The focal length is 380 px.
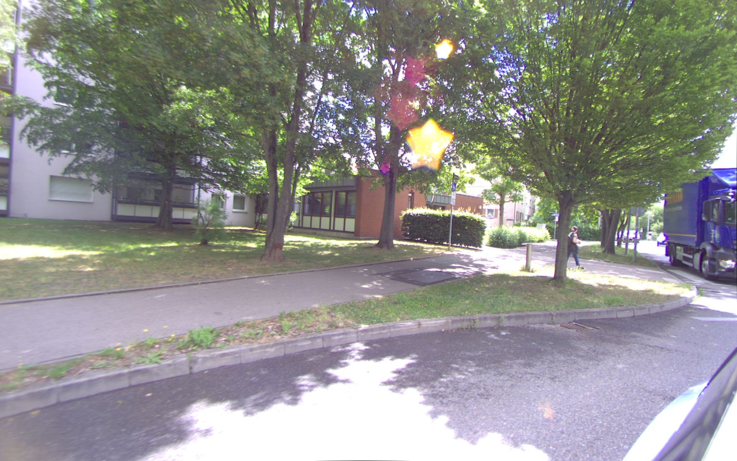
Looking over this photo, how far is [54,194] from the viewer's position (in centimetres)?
2300

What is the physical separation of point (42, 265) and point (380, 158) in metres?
7.59

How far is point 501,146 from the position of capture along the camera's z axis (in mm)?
8839

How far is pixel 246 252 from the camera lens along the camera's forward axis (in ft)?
39.1

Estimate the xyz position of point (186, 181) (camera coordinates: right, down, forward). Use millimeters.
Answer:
(-11163, -2723, 24050)

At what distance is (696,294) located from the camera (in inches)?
342

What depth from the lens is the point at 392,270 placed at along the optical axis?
380 inches

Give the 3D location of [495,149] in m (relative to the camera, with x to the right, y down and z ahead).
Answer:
(3.56, -1.99, 10.29)

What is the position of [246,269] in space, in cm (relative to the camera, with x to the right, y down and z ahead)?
(-265, 94, 861)

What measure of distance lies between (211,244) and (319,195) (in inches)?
536

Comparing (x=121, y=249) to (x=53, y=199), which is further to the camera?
(x=53, y=199)

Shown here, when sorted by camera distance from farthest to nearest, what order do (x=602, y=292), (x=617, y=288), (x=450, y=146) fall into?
1. (x=450, y=146)
2. (x=617, y=288)
3. (x=602, y=292)

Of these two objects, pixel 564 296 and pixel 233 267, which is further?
pixel 233 267

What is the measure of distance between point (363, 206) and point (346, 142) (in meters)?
12.1

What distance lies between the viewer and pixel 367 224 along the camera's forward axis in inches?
831

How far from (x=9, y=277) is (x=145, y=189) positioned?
76.0 feet

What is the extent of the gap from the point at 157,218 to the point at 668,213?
27142 mm

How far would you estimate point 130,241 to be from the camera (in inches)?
516

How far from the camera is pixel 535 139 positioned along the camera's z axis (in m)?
7.65

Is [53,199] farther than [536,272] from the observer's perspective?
Yes

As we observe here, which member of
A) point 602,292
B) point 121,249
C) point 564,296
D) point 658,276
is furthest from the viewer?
point 658,276

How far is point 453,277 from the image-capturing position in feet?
30.2

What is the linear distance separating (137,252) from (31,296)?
5.41 meters
